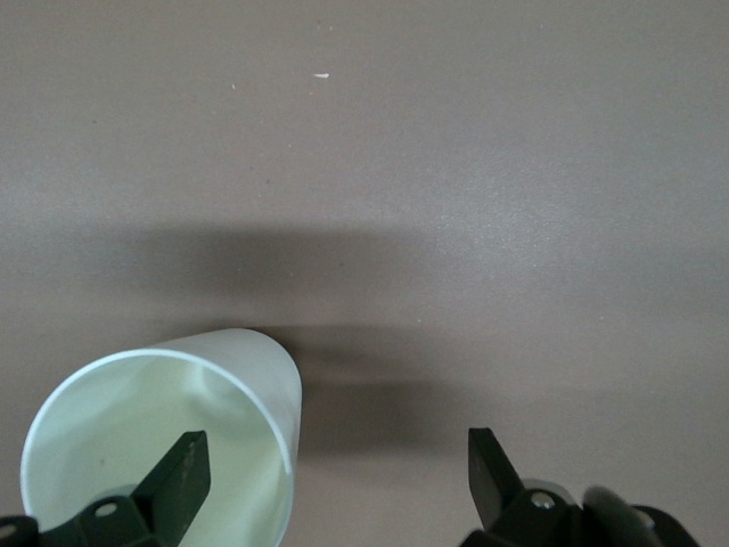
### For a straight-on approach to the white cup located at <107, 424>, what lateral and vertical repositioning does the gripper need first? (in inches) No need to be exact. Use signs: + is right and up.
-3, 0

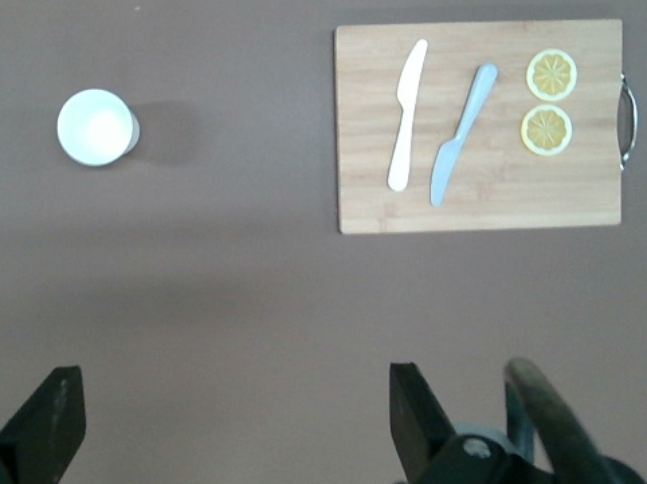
### For a straight-on approach to the white cup located at <98, 128>, what lateral and vertical repositioning does the gripper need first? (in inches) No need to be exact. Positive means right and up.
-6, 3

